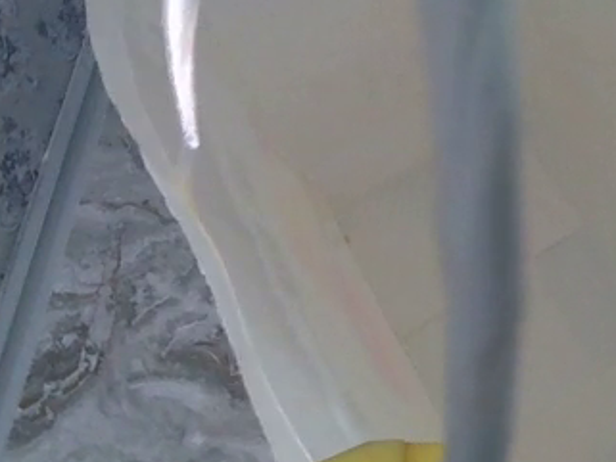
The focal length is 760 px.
1. Report the point-to-point distance between the spot at pixel (187, 275) and the spot at pixel (4, 346).
(1) 17.2 centimeters
(2) 11.7 centimeters
(3) 8.0 centimeters
2
2. Assess if the spot at pixel (187, 275) is at a larger distance from the camera than the spot at pixel (402, 163).
(1) No
(2) Yes
2
3. From the camera's point of view, is the spot at pixel (131, 303) or the spot at pixel (599, 355) farther away?
(1) the spot at pixel (599, 355)
(2) the spot at pixel (131, 303)
2
4. depth of the spot at pixel (6, 449)
(1) 60.9 centimeters
(2) 40.1 centimeters
2
5. Please report the distance between the lens and the spot at pixel (4, 346).
(1) 25.9 centimeters
(2) 43.7 centimeters
2
6. Range to the spot at pixel (89, 108)?
(1) 85.2 centimeters
(2) 46.8 centimeters
2
7. Determine the distance from the spot at pixel (402, 163) to the spot at pixel (599, 355).
(1) 7.7 centimeters
(2) 17.2 centimeters
(3) 5.1 centimeters
(4) 11.5 centimeters
1
8. Estimate the distance that separates the spot at pixel (6, 449) and the spot at pixel (89, 108).
(1) 42.1 centimeters
(2) 89.6 centimeters
(3) 19.7 centimeters
(4) 190.9 centimeters
3
